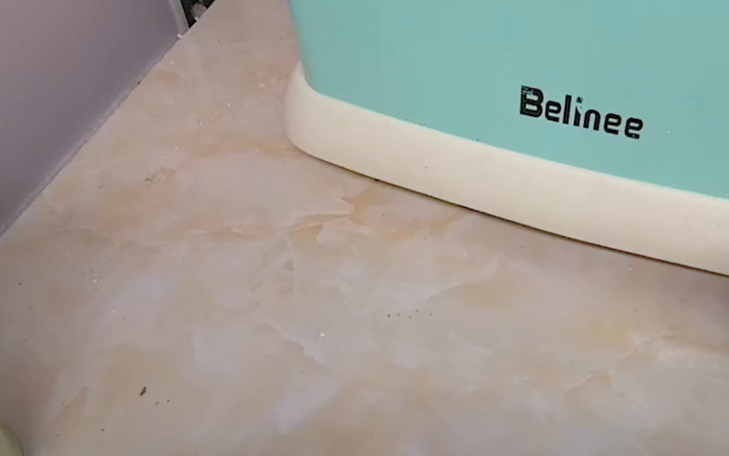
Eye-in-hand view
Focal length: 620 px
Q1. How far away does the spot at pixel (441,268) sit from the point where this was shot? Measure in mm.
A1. about 241 mm

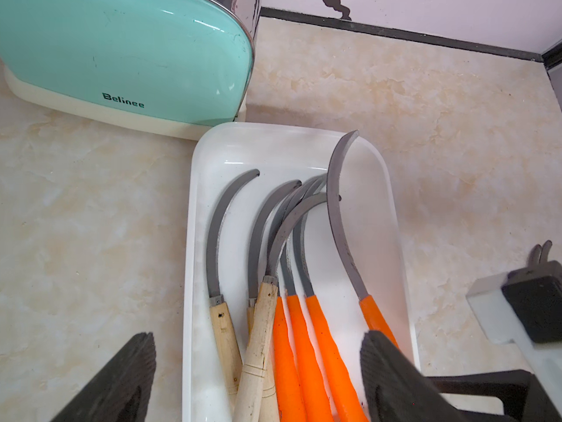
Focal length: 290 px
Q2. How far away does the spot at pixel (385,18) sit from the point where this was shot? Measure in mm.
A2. about 557 mm

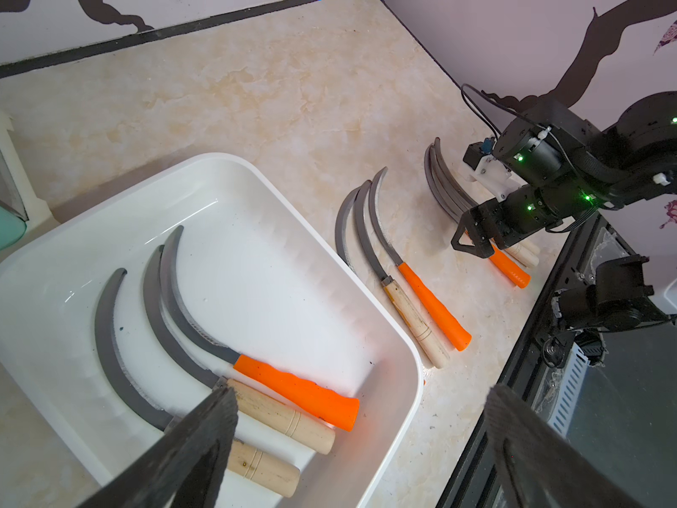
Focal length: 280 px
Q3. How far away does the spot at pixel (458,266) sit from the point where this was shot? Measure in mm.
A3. about 467 mm

